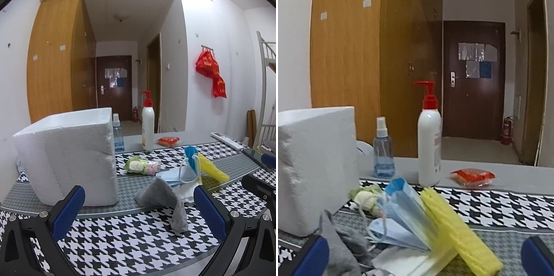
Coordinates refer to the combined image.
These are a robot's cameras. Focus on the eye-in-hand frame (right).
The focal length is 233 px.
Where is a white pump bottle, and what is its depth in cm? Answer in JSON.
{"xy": [429, 143], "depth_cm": 42.0}
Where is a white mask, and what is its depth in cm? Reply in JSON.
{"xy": [408, 270], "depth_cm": 22.1}
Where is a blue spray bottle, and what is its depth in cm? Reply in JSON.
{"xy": [383, 151], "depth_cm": 48.0}
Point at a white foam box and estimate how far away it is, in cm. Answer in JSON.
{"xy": [292, 166], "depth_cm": 25.5}
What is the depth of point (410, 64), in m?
1.997
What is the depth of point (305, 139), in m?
0.271
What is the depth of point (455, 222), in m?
0.230
